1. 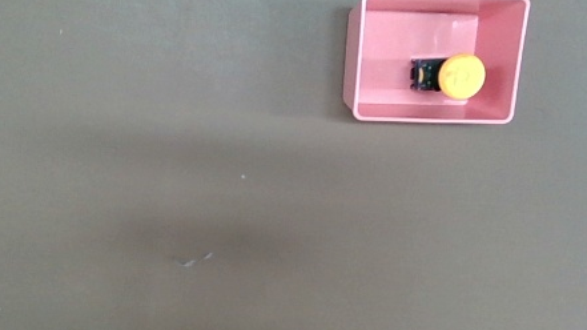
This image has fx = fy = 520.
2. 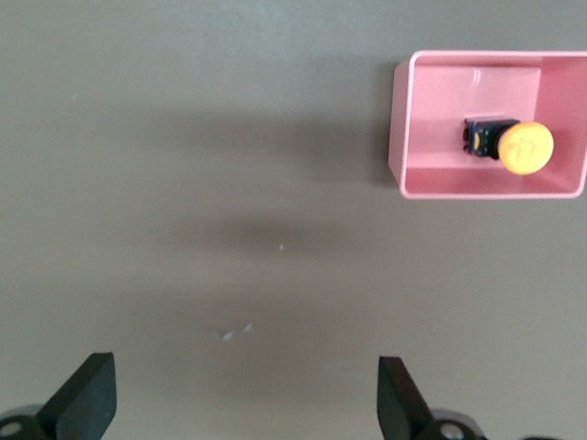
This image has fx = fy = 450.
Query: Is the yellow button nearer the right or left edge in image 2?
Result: right
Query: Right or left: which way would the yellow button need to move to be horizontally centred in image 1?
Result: left
